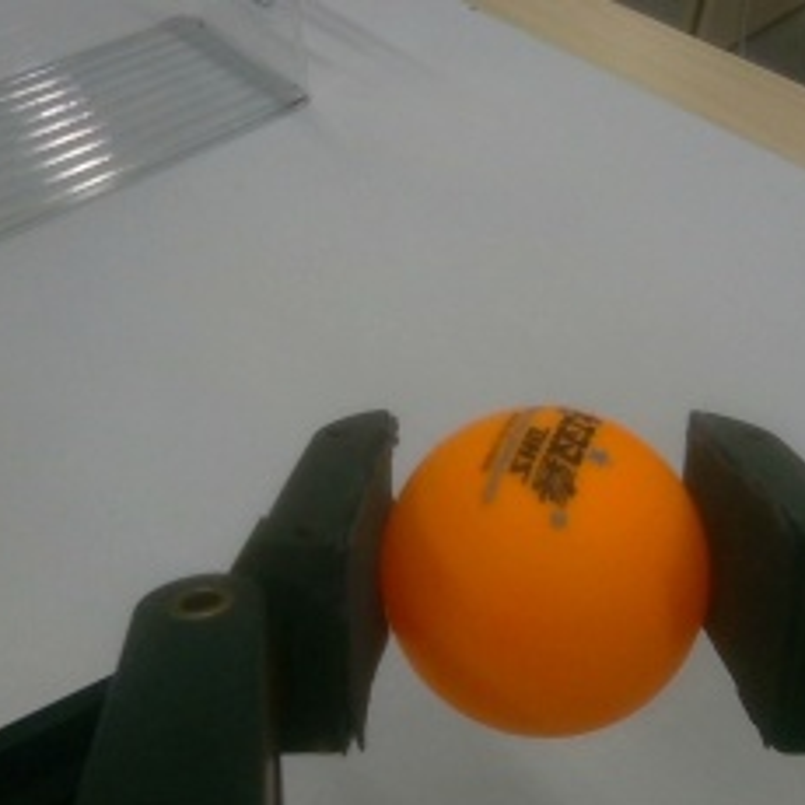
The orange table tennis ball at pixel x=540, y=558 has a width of 33 millimeters.
